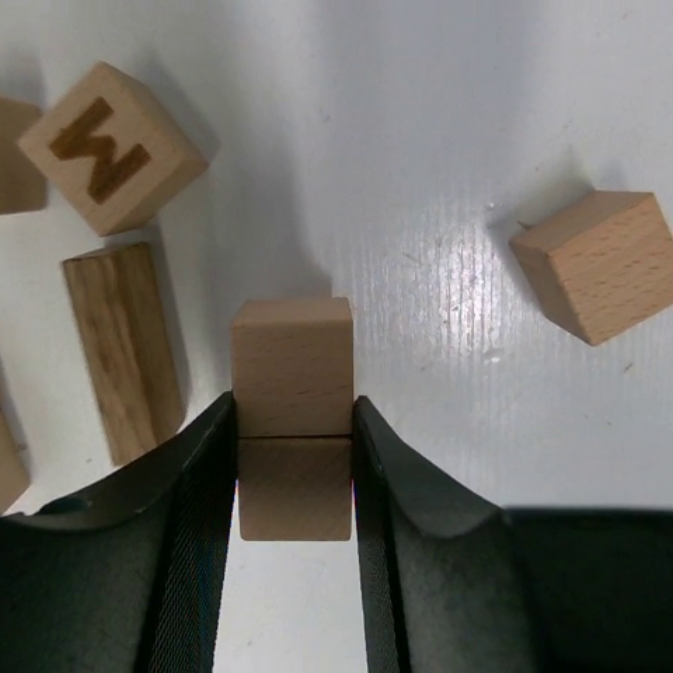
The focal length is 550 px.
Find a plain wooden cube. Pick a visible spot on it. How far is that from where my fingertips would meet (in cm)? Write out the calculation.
Where the fingertips would meet: at (295, 405), depth ≈ 14.9 cm
Plain wooden cube: at (602, 262), depth ≈ 13.9 cm
Ahead = object depth - fingertip depth = 13.9 - 14.9 = -1.0 cm
Right of the fingertips ≈ 7.8 cm
Down from the fingertips ≈ -3.7 cm
Distance = sqrt(ahead^2 + right^2 + down^2) = sqrt((-1.0)^2 + 7.8^2 + (-3.7)^2) = 8.7 cm
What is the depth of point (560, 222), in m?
0.154
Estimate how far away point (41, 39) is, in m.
0.151
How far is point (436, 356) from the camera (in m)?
0.177
